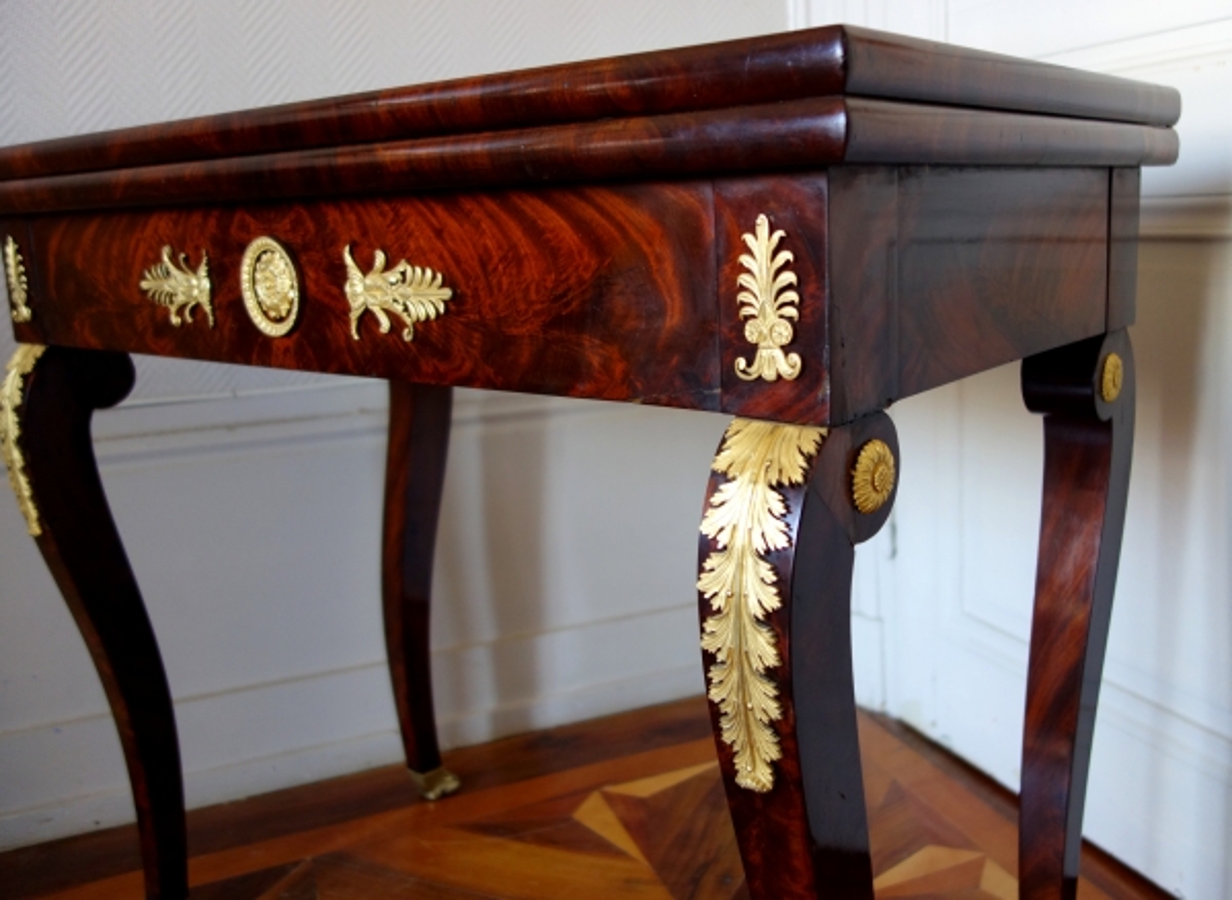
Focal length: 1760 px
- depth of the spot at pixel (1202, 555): 4.9 ft
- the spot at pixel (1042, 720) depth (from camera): 4.4 ft
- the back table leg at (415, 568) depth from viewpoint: 5.8 ft
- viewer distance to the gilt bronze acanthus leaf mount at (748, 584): 3.0 ft
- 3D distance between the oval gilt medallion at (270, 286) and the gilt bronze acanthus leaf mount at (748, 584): 1.5 ft
